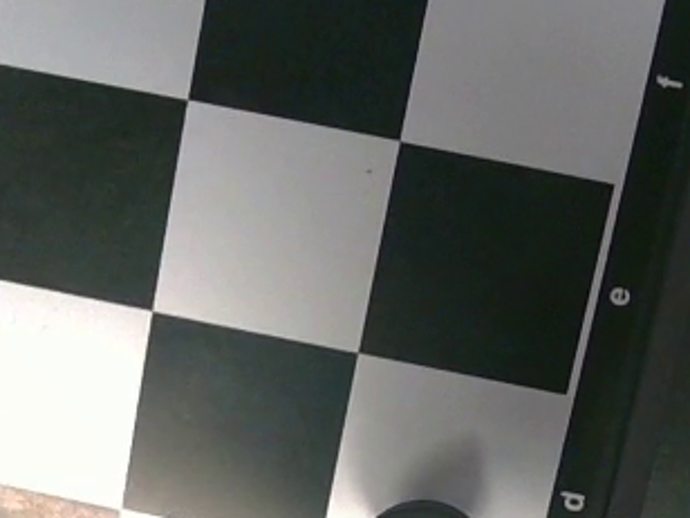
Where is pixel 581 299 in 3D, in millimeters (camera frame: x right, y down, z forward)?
(35, 6, 127)

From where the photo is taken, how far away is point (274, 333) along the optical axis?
131 mm

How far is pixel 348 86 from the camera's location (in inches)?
5.07

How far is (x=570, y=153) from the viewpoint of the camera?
4.98 inches

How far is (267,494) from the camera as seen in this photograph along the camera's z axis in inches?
5.19

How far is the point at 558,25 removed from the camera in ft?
0.413

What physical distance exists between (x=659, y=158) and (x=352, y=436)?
6.0 cm

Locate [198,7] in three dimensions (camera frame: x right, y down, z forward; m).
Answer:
(-0.021, -0.036, 0.130)

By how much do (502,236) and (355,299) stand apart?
23 millimetres

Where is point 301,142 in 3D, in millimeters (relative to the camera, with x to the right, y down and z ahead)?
(-6, -17, 130)

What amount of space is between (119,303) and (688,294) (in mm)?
84

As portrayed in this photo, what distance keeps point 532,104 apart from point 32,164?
2.90 inches

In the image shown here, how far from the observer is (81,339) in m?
0.133

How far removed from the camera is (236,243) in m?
0.131

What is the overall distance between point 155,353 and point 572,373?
2.45 inches

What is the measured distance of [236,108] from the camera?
0.130m

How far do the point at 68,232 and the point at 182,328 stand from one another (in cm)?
2.2

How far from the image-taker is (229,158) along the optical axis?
13.1 cm
